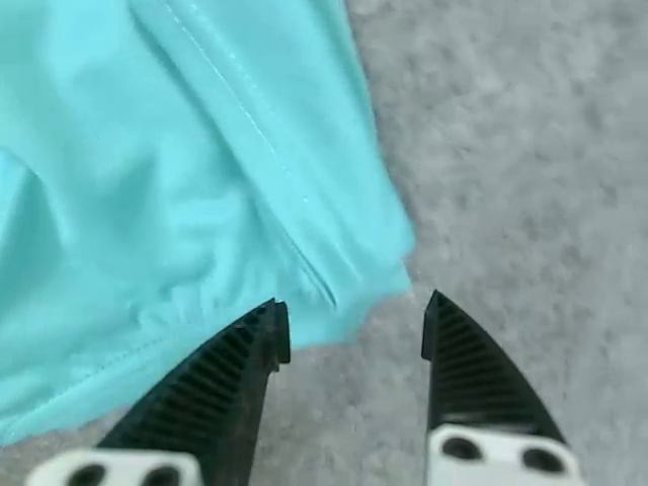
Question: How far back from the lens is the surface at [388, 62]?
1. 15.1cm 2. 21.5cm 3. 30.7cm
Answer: 1.

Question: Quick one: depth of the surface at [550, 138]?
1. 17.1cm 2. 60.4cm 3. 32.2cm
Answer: 1.

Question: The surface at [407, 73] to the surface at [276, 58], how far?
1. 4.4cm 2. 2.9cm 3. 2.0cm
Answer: 1.

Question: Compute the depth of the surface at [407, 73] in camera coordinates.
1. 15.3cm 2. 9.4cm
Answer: 1.

